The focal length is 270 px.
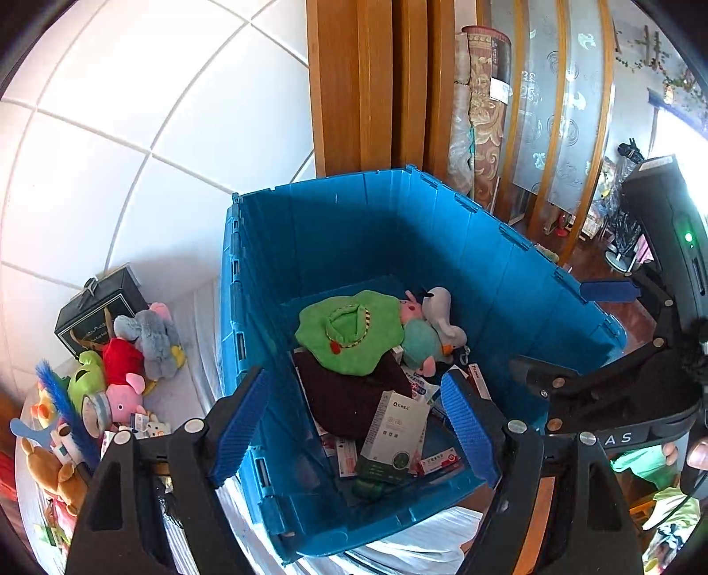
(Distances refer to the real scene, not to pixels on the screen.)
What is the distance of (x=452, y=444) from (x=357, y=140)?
0.723 m

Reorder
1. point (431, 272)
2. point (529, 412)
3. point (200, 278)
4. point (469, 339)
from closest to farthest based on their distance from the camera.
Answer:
point (529, 412) → point (469, 339) → point (431, 272) → point (200, 278)

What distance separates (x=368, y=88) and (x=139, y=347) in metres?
0.799

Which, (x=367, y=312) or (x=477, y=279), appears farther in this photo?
(x=367, y=312)

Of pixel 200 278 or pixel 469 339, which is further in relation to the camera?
pixel 200 278

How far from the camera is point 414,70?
520 mm

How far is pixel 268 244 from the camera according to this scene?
0.541 meters

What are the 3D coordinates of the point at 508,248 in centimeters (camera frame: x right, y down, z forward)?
(22.3, -7.3, 34.1)

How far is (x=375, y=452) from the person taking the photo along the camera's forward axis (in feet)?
1.123

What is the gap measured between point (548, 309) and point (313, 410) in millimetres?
379

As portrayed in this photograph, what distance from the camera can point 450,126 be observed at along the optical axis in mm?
693

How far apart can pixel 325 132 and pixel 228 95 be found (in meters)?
0.271

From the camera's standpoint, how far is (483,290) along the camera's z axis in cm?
41.0

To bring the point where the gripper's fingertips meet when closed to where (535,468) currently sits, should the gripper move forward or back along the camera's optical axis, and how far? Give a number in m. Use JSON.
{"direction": "back", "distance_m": 0.077}

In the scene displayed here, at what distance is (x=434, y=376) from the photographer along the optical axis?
45.0 cm

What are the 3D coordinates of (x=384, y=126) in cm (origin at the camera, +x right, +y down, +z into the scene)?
(8.3, -45.6, 61.1)

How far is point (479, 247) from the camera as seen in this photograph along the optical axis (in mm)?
398

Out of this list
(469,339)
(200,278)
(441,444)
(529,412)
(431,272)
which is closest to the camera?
(529,412)

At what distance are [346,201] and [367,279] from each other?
220 mm

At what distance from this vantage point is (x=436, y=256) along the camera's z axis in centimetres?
51.4

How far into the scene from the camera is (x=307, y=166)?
2.379 ft

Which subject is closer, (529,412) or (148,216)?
(529,412)

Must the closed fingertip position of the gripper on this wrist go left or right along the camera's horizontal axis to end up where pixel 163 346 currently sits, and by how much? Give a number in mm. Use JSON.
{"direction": "left", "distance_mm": 404}

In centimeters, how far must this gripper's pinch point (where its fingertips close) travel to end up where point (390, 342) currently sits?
34.9

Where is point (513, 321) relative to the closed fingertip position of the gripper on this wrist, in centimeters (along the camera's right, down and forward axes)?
(24.1, -0.1, 22.7)

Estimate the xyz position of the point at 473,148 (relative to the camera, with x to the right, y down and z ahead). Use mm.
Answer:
(433, -541, 802)

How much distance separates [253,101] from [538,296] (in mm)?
734
